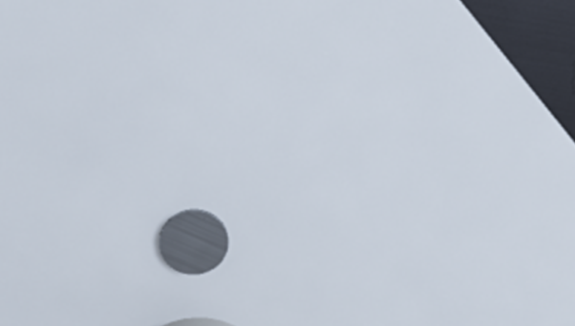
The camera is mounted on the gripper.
how far away is the spot at pixel (x=439, y=49) from the camera in this shot
Use a full sentence.
In this image, the depth of the spot at pixel (x=439, y=49) is roughly 9.6 inches.
Camera distance of the spot at pixel (x=16, y=210)? Use a full sentence.
The spot at pixel (x=16, y=210) lies at roughly 9.4 inches from the camera.
What's the distance between the coin near (x=193, y=242) and the spot at pixel (x=16, y=210)? Use a full sentence.
The Euclidean distance from the coin near (x=193, y=242) to the spot at pixel (x=16, y=210) measures 2.2 inches.
I want to know how far the spot at pixel (x=574, y=144) is from the spot at pixel (x=439, y=49). Use a full sentence.
The vector from the spot at pixel (x=574, y=144) to the spot at pixel (x=439, y=49) has a length of 2.2 inches.
Any idea how far the spot at pixel (x=505, y=86) is from the spot at pixel (x=519, y=308)? Use a full sentence.
The spot at pixel (x=519, y=308) lies at a distance from the spot at pixel (x=505, y=86) of about 3.1 inches.
how far away is the coin near (x=193, y=242) from the camera in this shot
Use a full sentence.
The camera sees the coin near (x=193, y=242) at a depth of 9.8 inches.
Where along the depth axis is the spot at pixel (x=574, y=144), counting from the camera? Use a full sentence.
The z-distance from the camera to the spot at pixel (x=574, y=144) is 10.3 inches.
Camera distance of the spot at pixel (x=505, y=86)? Use a full sentence.
In camera coordinates, the spot at pixel (x=505, y=86) has a depth of 9.9 inches.
